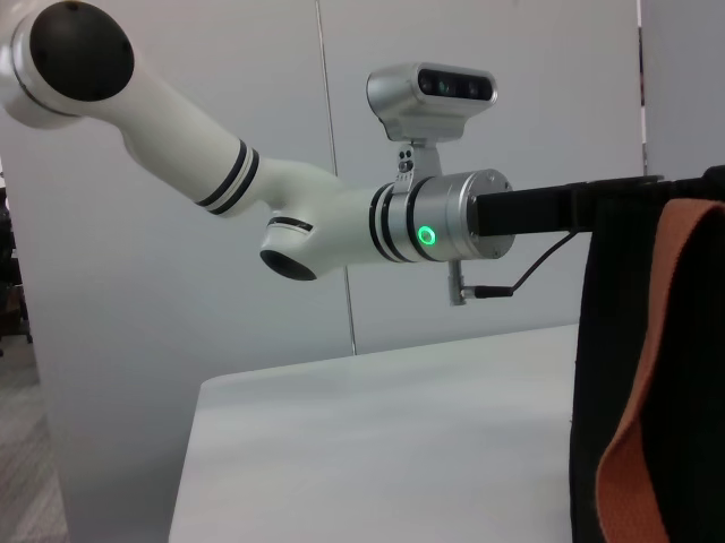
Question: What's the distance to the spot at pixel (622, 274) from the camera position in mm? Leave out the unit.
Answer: 319

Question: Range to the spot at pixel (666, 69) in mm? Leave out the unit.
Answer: 829

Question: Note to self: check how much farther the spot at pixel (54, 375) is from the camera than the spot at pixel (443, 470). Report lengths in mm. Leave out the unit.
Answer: 342

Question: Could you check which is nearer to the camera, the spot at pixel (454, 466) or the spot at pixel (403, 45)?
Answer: spot at pixel (454, 466)

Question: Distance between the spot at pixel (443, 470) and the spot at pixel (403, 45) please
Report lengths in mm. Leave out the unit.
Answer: 533

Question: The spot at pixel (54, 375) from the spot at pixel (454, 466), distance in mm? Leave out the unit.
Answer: 558

